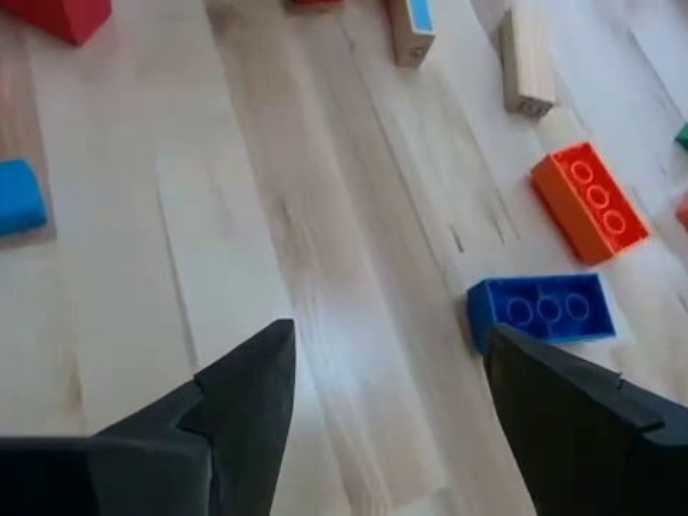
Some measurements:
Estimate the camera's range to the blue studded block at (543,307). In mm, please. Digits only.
215

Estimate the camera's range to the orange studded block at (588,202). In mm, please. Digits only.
245

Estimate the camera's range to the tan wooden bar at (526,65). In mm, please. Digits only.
279

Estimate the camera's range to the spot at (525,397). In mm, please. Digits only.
85

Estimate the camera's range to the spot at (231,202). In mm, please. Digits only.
220

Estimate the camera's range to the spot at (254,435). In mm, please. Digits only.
74

